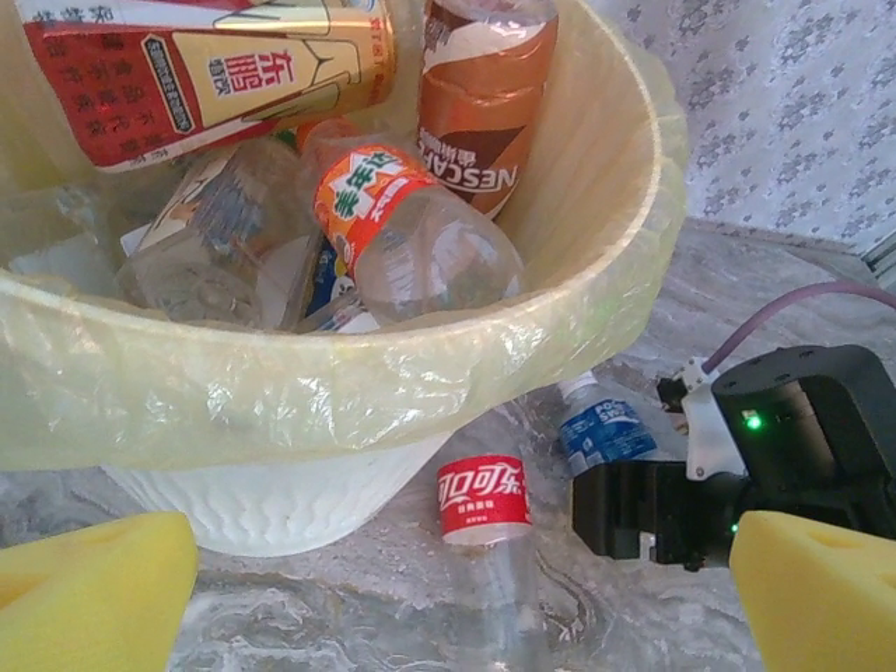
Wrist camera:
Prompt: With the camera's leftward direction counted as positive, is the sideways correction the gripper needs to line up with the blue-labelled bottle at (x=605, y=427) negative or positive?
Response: negative

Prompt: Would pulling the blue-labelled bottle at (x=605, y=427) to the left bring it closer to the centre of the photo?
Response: yes

